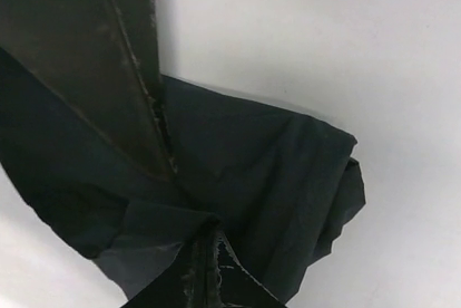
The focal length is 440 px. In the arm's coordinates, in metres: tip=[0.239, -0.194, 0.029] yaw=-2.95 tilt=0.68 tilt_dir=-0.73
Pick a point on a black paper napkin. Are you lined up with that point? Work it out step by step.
Black paper napkin: at (241, 173)
Spot straight below the gripper: (229, 216)
Error right in the picture ≈ 0.010 m
Error up in the picture ≈ 0.024 m
Picture right, in the arm's axes = (cos(yaw), sin(yaw)) = (cos(-2.95), sin(-2.95)) = (-0.982, -0.190)
Picture up, in the arm's axes = (-sin(yaw), cos(yaw)) = (0.190, -0.982)
Move = error right × picture right + error up × picture up = 0.010 × (-0.982, -0.190) + 0.024 × (0.190, -0.982) = (-0.005, -0.025) m
Goal = tip + move = (0.239, -0.194) + (-0.005, -0.025) = (0.234, -0.219) m
Length of the move = √((-0.005)² + (-0.025)²) = 0.025 m
Lined up (within 0.02 m)? 0.025 ≥ 0.02, so no
